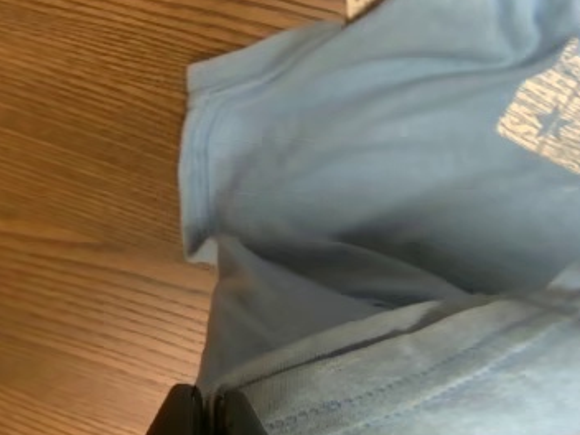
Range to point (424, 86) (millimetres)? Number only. 290
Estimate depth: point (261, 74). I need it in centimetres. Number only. 28.8
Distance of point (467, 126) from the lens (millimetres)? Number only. 295
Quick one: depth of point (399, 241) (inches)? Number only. 12.2
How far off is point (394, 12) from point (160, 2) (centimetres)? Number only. 12.2
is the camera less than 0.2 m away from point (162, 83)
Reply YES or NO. NO
